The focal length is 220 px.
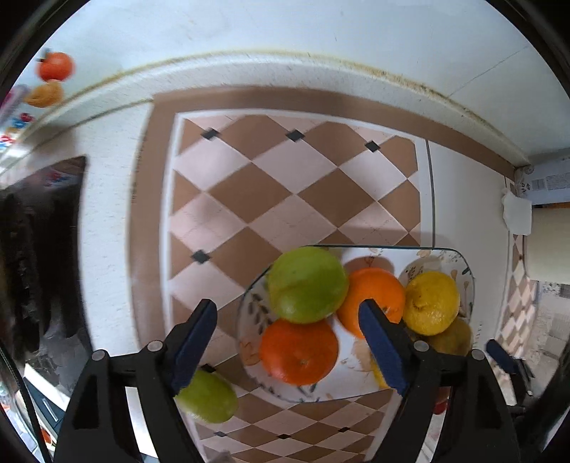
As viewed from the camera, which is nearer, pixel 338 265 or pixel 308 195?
pixel 338 265

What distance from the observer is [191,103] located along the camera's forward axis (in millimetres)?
180

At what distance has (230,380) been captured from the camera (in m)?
0.19

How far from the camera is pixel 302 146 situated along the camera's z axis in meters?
0.19

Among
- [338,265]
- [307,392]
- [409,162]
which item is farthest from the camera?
[409,162]

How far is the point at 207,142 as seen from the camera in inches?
7.28

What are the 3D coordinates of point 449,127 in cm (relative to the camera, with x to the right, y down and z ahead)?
(22.6, -15.9, 21.0)

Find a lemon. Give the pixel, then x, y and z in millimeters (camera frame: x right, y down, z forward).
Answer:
[431, 303], at (122, 52, 150)

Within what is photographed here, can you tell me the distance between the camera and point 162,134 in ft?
0.59

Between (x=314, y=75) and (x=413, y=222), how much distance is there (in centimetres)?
18.4

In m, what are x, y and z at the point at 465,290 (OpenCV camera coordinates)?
(0.216, 0.058, 0.195)

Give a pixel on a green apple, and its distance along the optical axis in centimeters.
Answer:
(307,284), 13.0 centimeters

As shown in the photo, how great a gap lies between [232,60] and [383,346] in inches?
9.51

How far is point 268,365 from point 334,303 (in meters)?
0.07

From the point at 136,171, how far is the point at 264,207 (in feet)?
0.47

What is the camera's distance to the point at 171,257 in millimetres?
184

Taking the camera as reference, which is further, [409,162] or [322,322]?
[409,162]

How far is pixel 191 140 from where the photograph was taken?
18.3 cm

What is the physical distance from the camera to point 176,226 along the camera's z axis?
0.605ft
